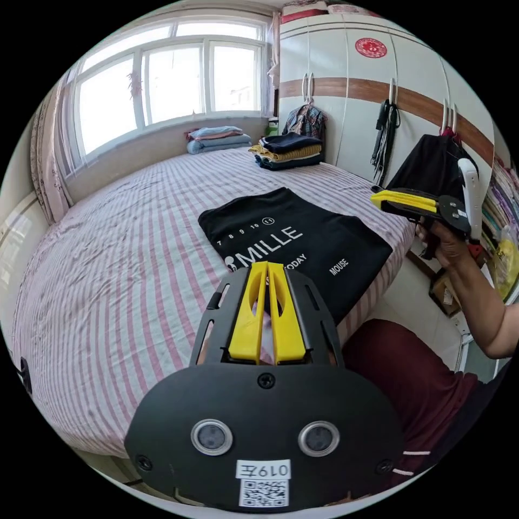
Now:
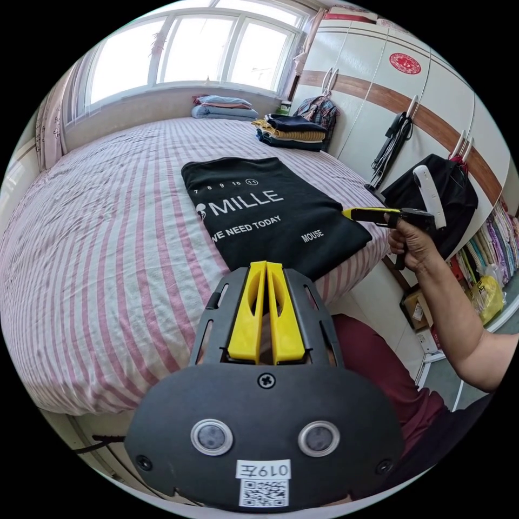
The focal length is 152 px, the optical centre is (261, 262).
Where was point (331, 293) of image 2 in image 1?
[363, 315]
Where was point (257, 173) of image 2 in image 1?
[270, 209]
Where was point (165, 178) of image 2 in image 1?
[184, 231]
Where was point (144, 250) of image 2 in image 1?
[187, 313]
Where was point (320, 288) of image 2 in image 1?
[355, 315]
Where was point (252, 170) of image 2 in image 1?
[265, 207]
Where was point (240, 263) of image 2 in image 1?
hidden
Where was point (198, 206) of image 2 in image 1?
[226, 259]
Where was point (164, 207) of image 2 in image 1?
[193, 263]
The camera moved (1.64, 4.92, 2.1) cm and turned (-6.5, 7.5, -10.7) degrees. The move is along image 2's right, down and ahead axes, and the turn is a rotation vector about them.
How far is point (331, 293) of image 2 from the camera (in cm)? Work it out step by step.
In image 1: (363, 315)
Lens distortion: too large to triangulate
Estimated depth ≈ 26.9 cm
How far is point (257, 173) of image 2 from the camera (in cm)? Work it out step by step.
In image 1: (270, 209)
Lens distortion: too large to triangulate
Estimated depth ≈ 36.7 cm
